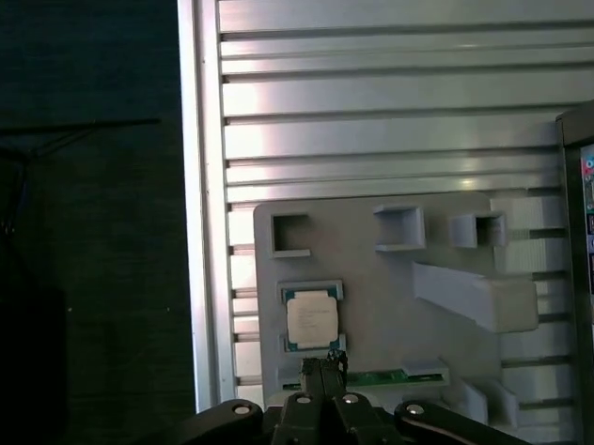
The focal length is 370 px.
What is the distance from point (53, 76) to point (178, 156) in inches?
19.14

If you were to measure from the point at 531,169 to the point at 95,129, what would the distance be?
43.25 inches

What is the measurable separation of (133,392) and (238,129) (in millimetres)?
1119

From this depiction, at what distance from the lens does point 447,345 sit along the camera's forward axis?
33.6 centimetres

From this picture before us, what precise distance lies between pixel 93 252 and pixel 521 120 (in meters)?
1.20

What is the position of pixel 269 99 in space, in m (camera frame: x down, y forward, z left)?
(-0.114, 0.347, 0.026)

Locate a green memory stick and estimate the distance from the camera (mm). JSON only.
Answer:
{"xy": [373, 379], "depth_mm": 317}

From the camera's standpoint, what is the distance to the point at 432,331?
336 mm

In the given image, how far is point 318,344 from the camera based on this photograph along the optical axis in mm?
318

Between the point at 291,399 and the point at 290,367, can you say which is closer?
the point at 291,399

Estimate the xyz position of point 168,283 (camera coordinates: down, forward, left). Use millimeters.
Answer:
(190, 1164, 402)

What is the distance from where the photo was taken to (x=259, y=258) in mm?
335

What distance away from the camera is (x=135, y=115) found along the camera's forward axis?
118.2cm

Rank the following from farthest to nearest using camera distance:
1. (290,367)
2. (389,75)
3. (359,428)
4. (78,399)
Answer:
(78,399)
(389,75)
(290,367)
(359,428)

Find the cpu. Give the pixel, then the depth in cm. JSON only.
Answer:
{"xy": [310, 316], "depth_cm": 31.8}

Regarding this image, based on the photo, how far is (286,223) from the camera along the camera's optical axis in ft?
1.11

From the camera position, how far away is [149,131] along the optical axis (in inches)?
46.46

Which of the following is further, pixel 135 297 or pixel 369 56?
pixel 135 297

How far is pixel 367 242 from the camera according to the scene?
338mm
